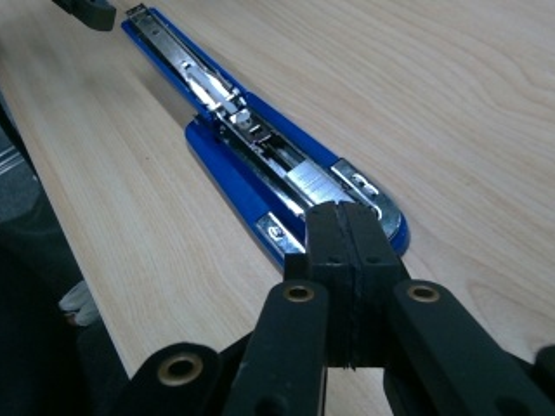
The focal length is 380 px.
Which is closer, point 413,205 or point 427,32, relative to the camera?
point 413,205

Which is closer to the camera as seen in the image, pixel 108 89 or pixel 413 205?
pixel 413 205

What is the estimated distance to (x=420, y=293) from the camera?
70 millimetres

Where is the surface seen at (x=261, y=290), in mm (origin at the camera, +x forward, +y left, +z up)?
(170, 7, -37)

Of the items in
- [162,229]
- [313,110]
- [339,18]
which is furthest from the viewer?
[339,18]

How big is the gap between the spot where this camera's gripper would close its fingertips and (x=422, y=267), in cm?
6.9

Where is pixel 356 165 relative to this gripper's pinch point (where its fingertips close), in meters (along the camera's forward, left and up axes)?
(0.083, -0.024, 0.029)

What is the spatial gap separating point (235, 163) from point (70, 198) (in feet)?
0.336

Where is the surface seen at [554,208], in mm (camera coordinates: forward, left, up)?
(160, -124, 0)

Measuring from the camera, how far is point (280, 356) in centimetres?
5.5

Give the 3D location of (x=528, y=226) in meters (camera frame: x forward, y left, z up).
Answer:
(0.158, -0.111, -0.008)

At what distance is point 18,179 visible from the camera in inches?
46.59

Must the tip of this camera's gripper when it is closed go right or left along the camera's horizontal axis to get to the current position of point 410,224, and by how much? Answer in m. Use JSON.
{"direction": "right", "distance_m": 0.045}

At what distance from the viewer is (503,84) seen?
20.3 cm

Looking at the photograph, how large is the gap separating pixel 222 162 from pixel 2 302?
0.504 ft

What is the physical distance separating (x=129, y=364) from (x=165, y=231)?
2.53 inches

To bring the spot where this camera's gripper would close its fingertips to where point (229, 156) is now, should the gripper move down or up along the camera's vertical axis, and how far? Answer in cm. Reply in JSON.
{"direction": "up", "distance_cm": 3.3}

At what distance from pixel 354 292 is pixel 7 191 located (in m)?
1.358

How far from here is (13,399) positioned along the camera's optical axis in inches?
7.34

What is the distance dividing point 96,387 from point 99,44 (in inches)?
9.82

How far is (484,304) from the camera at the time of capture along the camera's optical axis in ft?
0.479

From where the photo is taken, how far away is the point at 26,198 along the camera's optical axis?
1134 millimetres

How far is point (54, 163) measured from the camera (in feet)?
0.794

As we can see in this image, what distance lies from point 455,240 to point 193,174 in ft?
0.460

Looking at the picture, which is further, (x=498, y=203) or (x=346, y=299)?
(x=498, y=203)

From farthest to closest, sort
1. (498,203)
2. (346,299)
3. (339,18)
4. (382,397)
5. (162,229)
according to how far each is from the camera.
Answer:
(339,18)
(162,229)
(498,203)
(382,397)
(346,299)

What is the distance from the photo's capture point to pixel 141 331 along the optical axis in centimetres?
17.2
